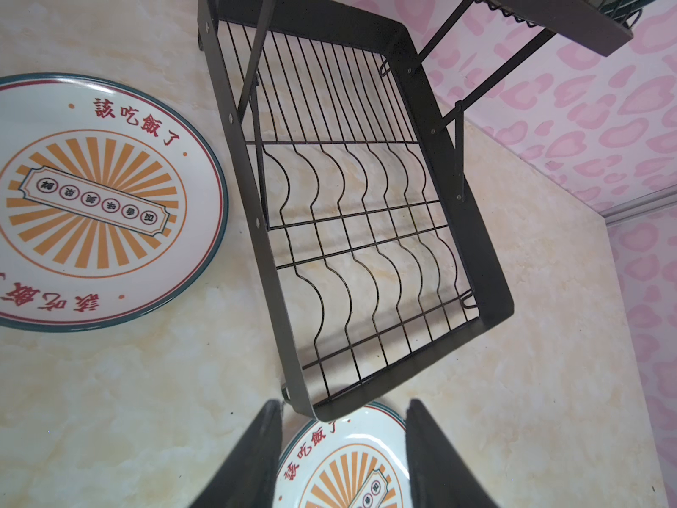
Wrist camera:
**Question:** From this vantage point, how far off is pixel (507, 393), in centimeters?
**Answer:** 39.7cm.

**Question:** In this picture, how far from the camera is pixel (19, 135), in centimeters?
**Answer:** Somewhere near 22.6cm.

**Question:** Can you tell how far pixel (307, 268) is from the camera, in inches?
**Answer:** About 12.0in.

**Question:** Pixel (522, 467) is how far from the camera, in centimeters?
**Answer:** The depth is 37.2cm.

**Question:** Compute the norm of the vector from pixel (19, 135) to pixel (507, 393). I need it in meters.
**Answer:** Approximately 0.586m.

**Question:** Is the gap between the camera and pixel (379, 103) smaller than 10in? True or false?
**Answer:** False

